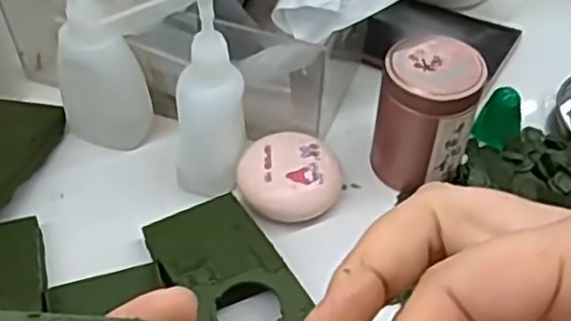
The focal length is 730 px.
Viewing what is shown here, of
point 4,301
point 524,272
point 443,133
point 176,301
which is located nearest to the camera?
point 524,272

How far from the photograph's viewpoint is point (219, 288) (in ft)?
0.97

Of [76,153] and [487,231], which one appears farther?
[76,153]

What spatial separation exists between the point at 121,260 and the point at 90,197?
0.135 ft

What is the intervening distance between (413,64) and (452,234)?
0.16 m

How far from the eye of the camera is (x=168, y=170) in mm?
361

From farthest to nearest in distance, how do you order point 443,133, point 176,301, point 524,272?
1. point 443,133
2. point 176,301
3. point 524,272

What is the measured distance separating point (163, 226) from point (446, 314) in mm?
186

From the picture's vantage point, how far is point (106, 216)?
343 millimetres

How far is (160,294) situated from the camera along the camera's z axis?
0.18 meters

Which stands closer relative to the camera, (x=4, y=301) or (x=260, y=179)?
(x=4, y=301)

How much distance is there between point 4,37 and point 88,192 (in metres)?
0.10

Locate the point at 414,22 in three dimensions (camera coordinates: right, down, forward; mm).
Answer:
(78, -83, 442)

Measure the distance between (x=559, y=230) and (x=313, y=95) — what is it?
204mm

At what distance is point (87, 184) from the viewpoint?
1.171ft

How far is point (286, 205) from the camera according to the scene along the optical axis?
0.33 m

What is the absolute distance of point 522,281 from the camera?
0.16 metres

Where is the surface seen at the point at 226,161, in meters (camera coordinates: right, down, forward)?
(-0.028, 0.001, 0.344)

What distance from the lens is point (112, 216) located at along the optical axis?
0.34 m

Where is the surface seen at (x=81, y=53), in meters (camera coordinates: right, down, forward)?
(-0.094, -0.049, 0.337)

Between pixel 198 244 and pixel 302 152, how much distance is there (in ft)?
0.22

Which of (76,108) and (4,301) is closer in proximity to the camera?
(4,301)

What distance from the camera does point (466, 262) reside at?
16.3cm
